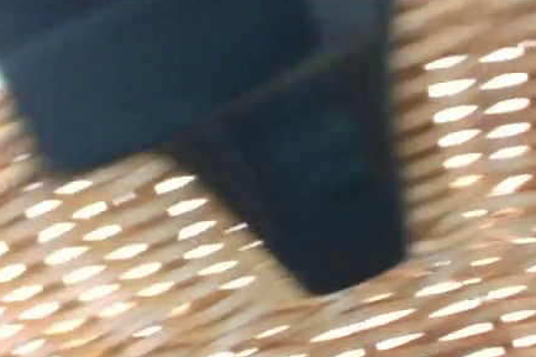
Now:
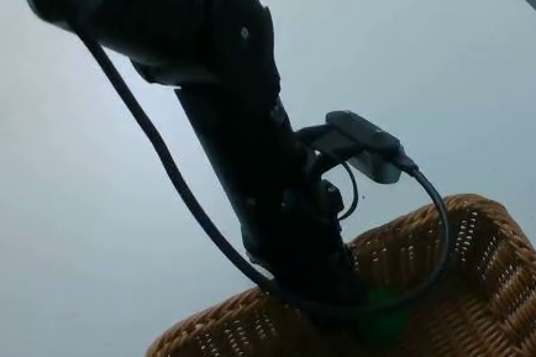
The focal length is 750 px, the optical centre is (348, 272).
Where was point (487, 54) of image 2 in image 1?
out of view
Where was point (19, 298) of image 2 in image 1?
out of view
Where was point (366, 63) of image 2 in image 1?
out of view
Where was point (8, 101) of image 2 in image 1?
out of view
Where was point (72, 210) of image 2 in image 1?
out of view
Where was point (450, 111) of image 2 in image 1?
out of view
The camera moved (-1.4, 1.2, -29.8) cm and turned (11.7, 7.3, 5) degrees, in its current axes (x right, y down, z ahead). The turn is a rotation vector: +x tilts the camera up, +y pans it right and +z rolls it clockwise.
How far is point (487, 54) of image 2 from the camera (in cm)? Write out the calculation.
In image 1: out of view, so can't triangulate
Depth by eye ≈ 73.0 cm
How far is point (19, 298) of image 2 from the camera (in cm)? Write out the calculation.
In image 1: out of view, so can't triangulate
Depth by eye ≈ 58.5 cm
